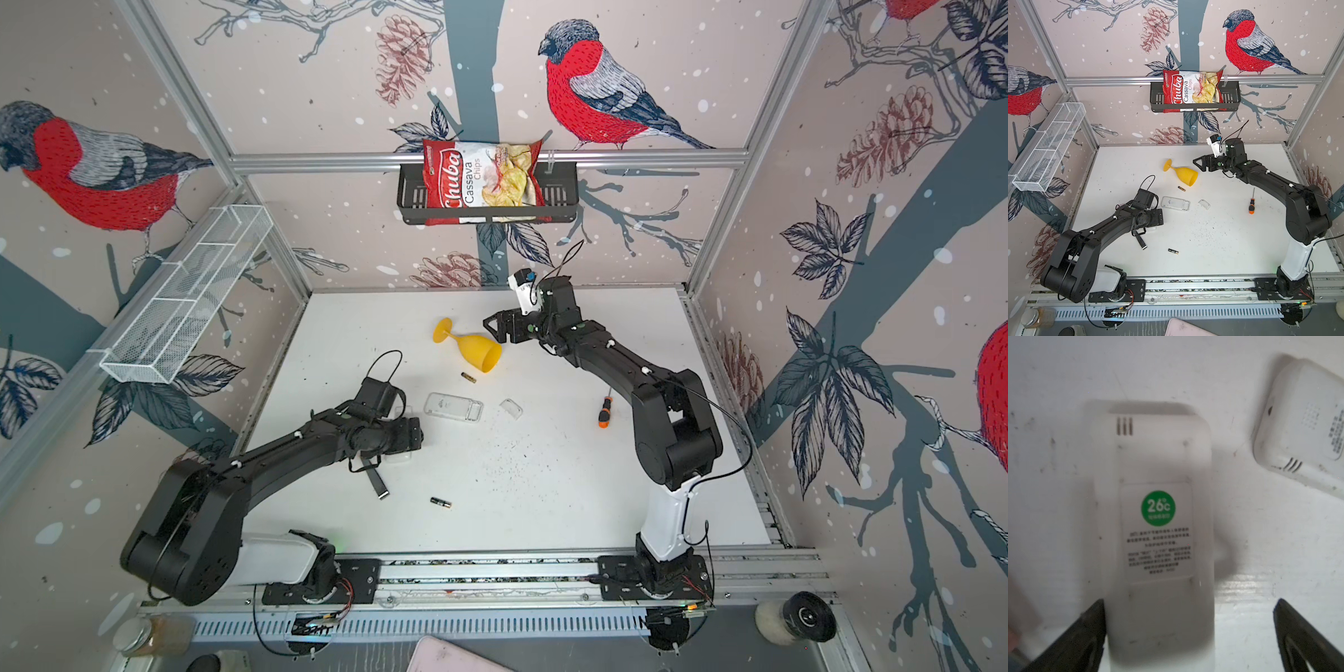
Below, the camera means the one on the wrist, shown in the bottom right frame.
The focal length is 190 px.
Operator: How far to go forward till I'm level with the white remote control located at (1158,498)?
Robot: 0.011 m
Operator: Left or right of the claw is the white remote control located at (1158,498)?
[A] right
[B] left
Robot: B
